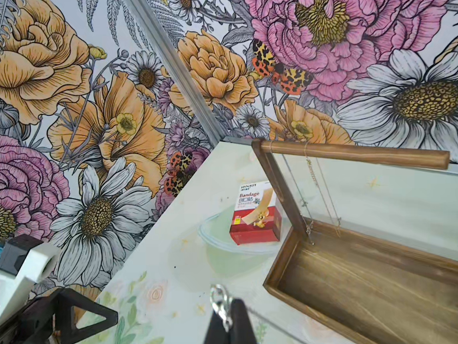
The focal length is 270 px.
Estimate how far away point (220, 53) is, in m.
0.70
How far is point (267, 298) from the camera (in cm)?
50.5
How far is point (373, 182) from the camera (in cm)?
55.9
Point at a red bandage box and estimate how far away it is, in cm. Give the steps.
Pixel: (255, 225)
Edge pixels: (252, 183), (257, 242)
Apparent size = √((257 - 252)² + (242 - 183)²) = 59 px
True size ≈ 12.9 cm
Depth = focal length · true size / apparent size = 270 · 12.9 / 59 = 59.0 cm
